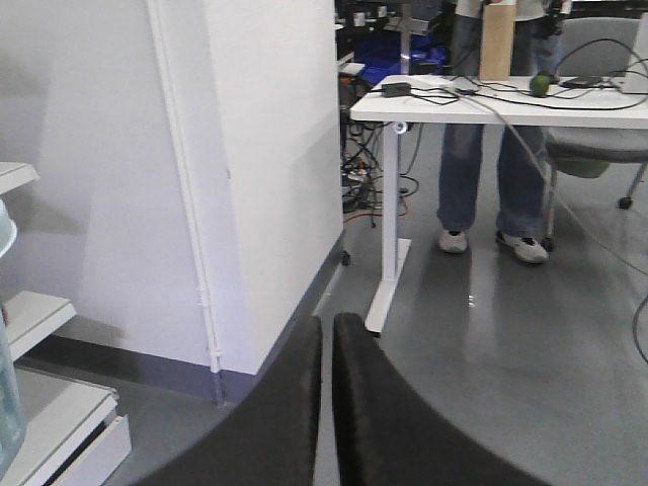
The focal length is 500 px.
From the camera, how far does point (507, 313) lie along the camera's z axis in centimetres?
168.0

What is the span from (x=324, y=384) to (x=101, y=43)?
1145 mm

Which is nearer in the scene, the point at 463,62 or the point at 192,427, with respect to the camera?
the point at 192,427

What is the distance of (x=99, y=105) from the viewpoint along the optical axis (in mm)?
1137

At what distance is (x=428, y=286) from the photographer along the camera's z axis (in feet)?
6.083

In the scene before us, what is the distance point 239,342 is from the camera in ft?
4.296

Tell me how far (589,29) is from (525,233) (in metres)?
0.763

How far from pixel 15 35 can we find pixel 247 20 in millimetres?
515

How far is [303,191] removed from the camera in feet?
5.152

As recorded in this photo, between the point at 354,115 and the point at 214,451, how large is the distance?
137.2 centimetres

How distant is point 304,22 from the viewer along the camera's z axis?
148.1cm

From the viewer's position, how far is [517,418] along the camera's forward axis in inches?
50.08

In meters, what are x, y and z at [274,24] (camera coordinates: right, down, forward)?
(-0.126, -0.520, 1.286)

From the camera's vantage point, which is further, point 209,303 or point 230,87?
point 209,303

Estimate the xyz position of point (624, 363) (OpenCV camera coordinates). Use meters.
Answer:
(0.853, 0.388, 1.435)

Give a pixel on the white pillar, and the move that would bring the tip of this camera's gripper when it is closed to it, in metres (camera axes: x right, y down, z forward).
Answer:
(264,182), offset (-0.153, -0.146, 1.171)

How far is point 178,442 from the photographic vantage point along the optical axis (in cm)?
127.5

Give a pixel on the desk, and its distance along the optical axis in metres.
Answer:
(486, 101), 1.400 metres
